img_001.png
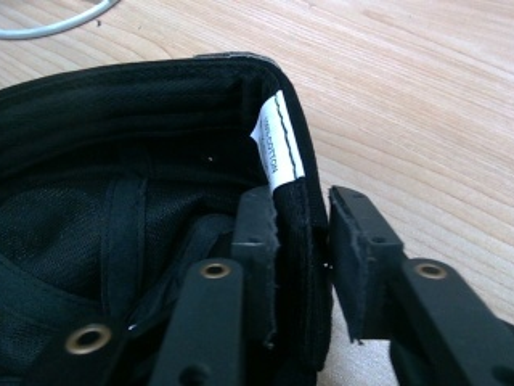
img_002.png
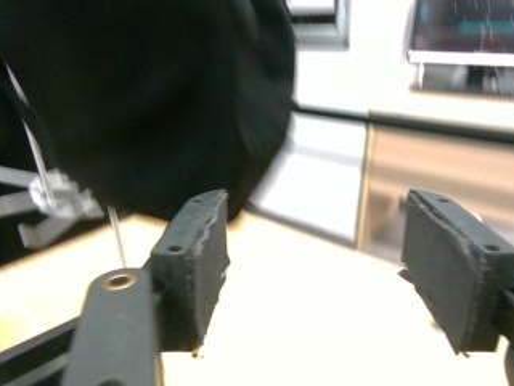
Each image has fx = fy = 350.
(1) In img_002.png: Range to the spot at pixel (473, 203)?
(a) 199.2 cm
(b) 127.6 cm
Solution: (b) 127.6 cm
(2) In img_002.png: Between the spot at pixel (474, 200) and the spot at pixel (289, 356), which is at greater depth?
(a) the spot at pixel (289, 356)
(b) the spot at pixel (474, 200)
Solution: (b) the spot at pixel (474, 200)
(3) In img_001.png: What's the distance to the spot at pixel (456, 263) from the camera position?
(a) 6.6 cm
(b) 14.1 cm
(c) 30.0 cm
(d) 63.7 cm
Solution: (b) 14.1 cm
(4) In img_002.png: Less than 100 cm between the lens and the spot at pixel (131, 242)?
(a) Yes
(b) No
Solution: (a) Yes
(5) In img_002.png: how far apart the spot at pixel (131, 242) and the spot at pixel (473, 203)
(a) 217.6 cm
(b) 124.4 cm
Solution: (b) 124.4 cm
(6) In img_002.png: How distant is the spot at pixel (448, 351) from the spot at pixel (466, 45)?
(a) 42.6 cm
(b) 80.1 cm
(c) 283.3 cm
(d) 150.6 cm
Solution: (d) 150.6 cm
